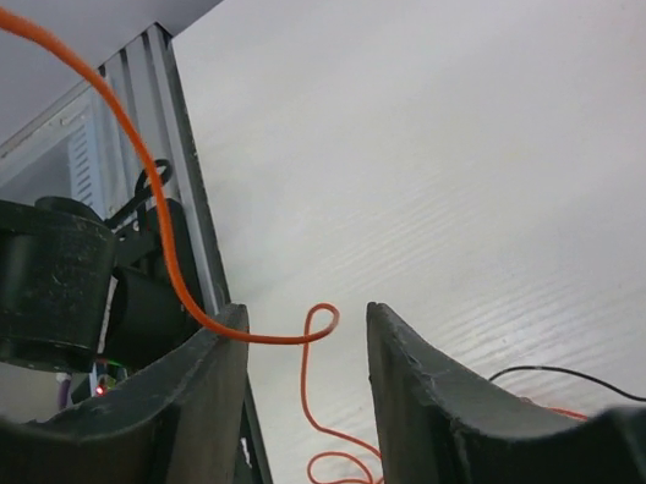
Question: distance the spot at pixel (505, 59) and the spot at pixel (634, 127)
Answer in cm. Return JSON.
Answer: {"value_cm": 8.7}

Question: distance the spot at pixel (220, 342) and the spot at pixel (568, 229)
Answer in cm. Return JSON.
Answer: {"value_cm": 22.5}

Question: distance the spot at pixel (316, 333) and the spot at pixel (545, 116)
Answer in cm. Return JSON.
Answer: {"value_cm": 18.2}

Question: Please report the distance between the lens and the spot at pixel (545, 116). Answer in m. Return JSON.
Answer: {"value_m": 0.301}

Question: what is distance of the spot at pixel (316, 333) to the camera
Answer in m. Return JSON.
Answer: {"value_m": 0.321}

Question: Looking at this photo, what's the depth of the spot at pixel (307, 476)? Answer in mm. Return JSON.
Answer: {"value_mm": 295}

